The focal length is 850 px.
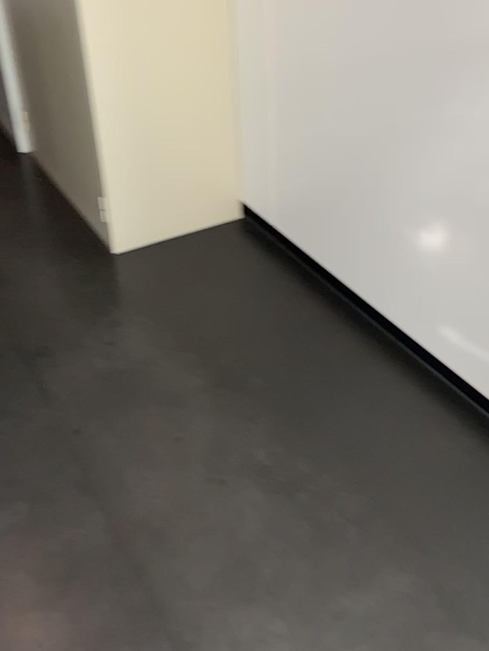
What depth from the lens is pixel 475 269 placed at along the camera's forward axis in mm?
1981

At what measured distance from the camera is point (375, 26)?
2.03 meters

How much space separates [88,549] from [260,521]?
0.37 meters

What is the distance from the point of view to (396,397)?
223cm

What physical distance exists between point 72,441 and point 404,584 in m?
0.88

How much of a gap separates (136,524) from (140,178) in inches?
50.7

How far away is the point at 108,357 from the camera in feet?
7.89

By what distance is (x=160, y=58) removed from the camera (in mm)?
2609

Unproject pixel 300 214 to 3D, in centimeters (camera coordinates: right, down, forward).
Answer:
(18, -35, 266)

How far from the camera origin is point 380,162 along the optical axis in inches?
86.4

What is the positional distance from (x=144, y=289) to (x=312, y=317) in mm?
546

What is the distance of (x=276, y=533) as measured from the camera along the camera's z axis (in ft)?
6.13

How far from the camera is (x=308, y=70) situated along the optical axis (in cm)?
236

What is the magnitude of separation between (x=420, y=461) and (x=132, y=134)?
1.39 meters

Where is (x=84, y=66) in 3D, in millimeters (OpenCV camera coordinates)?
(-480, -778, 2508)

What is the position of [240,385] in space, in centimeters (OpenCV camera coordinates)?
(-1, 16, 229)

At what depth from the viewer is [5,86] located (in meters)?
3.56
